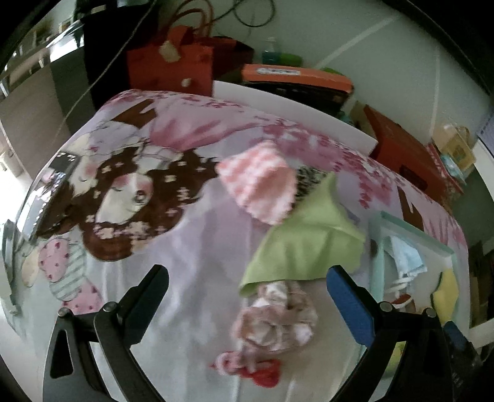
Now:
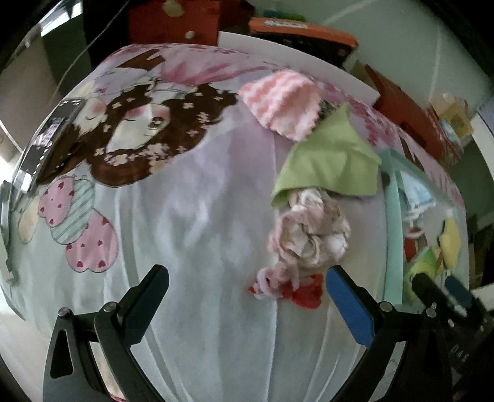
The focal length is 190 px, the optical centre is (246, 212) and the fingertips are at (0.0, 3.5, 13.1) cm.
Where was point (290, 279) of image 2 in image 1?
[245, 366]
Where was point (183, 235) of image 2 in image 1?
[158, 316]
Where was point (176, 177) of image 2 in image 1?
[154, 260]
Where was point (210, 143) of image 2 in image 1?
[186, 225]
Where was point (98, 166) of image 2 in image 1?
[88, 235]
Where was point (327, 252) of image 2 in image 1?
[290, 340]
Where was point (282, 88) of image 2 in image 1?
[256, 170]
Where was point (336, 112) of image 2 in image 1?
[319, 186]
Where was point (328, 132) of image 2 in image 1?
[308, 212]
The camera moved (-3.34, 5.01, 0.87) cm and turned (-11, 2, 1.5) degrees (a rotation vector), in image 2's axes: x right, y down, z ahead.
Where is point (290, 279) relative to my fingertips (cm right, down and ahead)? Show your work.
In image 1: (245, 366)
Lens distortion: large, but it has little effect on this depth
Corrected for the turn = (245, 366) rotated by (11, -2, -1.5) degrees = (242, 313)
Shift in x = 242 − 290 = -48 px
Pixels from centre = 242 − 246 = -4 px
Depth = (focal length × move right − pixels from centre × move ahead) / shift = (190 × (-3.34) − (-4) × 0.87) / (-48) = (-634.6 − (-3.48)) / (-48) = -631.12 / (-48) = 13.1 cm
Right of the camera ≈ 3.3 cm
Down from the camera ≈ 4.9 cm
From the fingertips = (right, down, depth) − fingertips = (3.3, 4.9, 13.1) − (0.0, 3.5, 13.1) = (3.3, 1.4, 0.0) cm
Between the fingers? maybe
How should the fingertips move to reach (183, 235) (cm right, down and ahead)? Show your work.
In image 1: (158, 316)
Lens distortion: too large to triangulate
Depth by eye ≈ 14.8 cm
Right of the camera ≈ -5.1 cm
Down from the camera ≈ 1.9 cm
From the fingertips = (right, down, depth) − fingertips = (-5.1, 1.9, 14.8) − (0.0, 3.5, 13.1) = (-5.1, -1.6, 1.7) cm
Between the fingers? no
